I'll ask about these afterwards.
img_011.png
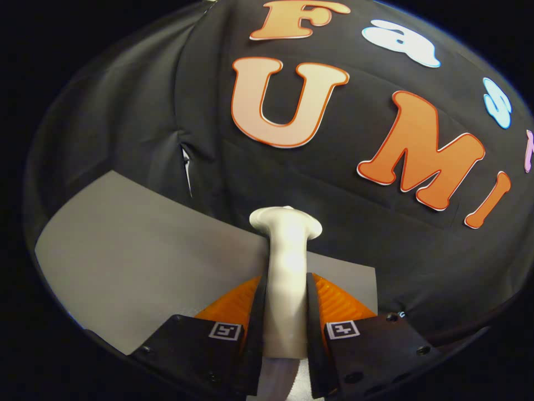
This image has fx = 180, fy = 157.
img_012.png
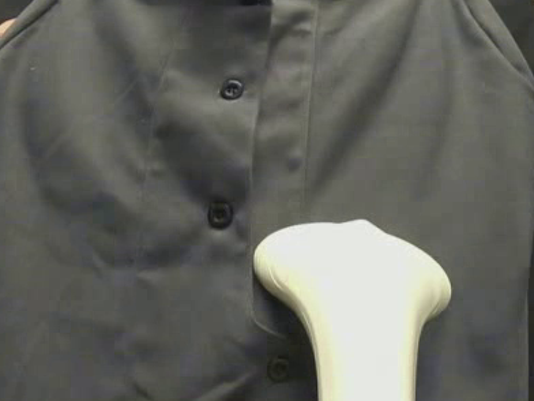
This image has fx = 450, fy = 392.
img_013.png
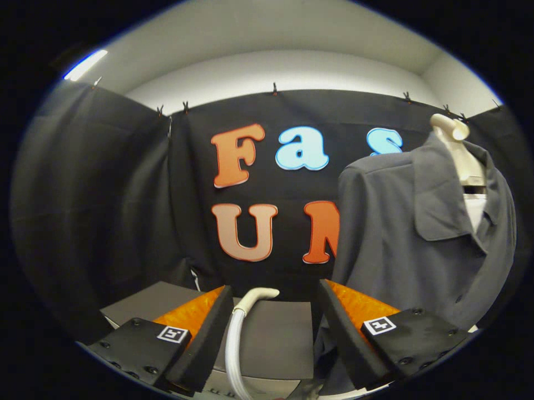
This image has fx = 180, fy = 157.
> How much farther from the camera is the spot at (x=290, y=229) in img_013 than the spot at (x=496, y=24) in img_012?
0.490 m
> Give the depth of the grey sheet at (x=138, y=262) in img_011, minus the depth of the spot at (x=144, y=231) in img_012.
-0.121 m
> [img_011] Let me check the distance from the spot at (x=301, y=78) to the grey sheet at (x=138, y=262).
0.476 m
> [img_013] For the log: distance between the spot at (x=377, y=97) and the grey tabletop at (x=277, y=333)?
1.332 m
